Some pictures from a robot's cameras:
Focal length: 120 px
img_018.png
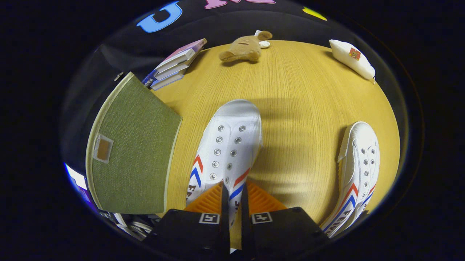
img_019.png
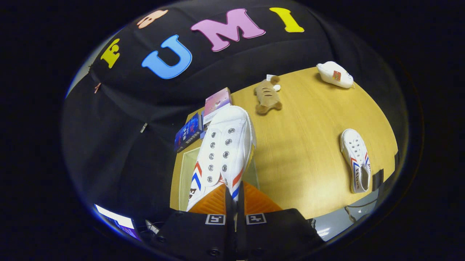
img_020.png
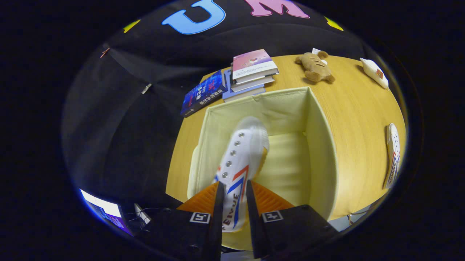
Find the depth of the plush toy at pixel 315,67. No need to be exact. 287 millimetres
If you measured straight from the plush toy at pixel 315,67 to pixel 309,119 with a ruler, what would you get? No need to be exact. 290 millimetres
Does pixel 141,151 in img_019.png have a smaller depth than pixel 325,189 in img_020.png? No
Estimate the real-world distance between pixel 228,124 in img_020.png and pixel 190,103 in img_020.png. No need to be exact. 348 millimetres
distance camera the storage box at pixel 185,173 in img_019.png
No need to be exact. 337 millimetres
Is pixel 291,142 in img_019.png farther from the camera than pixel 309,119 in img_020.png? Yes
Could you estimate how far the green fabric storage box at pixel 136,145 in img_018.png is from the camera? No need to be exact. 146 millimetres
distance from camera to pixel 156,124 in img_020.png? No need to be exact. 747 millimetres
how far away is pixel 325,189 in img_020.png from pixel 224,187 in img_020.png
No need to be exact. 139 millimetres
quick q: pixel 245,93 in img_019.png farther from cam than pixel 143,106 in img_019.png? No
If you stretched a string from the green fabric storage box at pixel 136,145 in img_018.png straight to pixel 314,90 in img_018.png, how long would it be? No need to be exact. 357 millimetres
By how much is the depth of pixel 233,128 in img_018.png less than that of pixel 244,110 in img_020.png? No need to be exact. 83 millimetres
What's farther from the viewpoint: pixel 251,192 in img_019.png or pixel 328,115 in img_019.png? Pixel 328,115 in img_019.png
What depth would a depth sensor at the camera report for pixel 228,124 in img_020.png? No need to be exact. 260 millimetres
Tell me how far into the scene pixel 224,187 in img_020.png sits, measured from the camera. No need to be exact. 130 millimetres
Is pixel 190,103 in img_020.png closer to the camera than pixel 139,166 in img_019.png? Yes
